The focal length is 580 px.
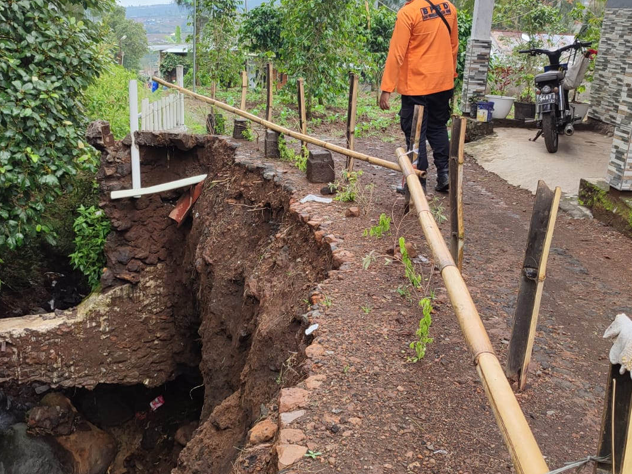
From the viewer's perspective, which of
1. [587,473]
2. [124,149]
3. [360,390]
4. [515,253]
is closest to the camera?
[587,473]

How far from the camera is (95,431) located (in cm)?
842

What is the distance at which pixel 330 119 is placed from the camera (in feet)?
34.0

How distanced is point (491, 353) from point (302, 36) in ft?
30.7

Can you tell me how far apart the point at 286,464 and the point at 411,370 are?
3.15 feet

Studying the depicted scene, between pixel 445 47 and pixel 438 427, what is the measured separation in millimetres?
3543

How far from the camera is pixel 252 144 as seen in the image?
323 inches

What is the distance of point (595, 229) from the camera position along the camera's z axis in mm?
5391

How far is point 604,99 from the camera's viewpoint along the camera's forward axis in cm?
890

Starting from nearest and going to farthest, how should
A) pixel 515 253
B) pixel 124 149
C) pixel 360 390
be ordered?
pixel 360 390
pixel 515 253
pixel 124 149

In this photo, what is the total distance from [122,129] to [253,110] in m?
2.32

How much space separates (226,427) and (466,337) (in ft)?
10.1

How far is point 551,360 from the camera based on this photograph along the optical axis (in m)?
3.32

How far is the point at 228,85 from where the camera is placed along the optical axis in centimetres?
1556

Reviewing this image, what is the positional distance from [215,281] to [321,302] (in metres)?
3.06

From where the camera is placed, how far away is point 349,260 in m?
4.46

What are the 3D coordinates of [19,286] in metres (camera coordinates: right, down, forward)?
(-4.33, 0.72, 8.69)

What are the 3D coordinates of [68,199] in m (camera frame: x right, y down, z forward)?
(-3.76, -0.57, 9.00)

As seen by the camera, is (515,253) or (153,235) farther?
(153,235)

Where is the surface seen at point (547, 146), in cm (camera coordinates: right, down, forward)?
(315, -123, 781)

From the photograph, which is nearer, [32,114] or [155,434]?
[32,114]

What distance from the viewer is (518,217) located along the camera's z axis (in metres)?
5.86

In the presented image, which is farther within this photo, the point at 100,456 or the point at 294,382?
the point at 100,456
